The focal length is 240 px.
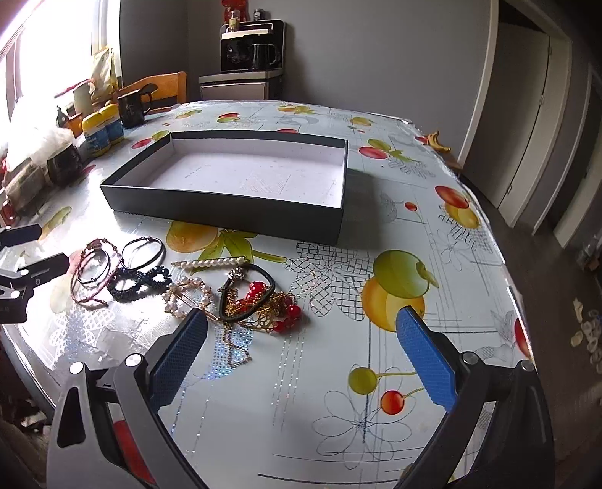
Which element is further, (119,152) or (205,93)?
(205,93)

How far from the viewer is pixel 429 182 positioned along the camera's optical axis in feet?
1.038

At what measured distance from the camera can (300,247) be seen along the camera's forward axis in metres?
0.209

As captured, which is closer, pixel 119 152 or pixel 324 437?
pixel 324 437

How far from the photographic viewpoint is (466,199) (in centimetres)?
29.2

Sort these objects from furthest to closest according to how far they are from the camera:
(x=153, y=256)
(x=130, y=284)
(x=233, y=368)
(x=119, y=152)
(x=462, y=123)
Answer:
(x=462, y=123) > (x=119, y=152) > (x=153, y=256) > (x=130, y=284) > (x=233, y=368)

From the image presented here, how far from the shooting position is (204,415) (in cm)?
10.6

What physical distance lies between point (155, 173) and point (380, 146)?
0.395 meters

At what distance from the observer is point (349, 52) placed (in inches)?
40.29

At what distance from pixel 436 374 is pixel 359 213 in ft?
0.661

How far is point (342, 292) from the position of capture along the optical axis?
178mm

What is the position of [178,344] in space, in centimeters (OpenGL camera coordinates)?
(-4.9, -4.0, -7.8)

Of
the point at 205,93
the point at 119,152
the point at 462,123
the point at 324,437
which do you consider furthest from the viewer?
the point at 462,123

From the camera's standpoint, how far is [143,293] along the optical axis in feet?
0.531

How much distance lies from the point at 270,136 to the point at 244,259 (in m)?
0.206

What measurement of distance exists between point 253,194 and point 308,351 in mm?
179

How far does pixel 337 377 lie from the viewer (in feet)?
0.429

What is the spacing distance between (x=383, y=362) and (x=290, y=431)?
0.075m

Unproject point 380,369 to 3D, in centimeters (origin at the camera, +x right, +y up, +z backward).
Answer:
(5.3, -8.3, -13.4)

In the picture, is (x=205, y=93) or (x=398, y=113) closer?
(x=205, y=93)

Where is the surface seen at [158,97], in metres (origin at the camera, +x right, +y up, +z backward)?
(-0.568, 0.589, -0.677)

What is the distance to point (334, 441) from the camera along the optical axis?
0.329 feet

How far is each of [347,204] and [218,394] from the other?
22.3cm
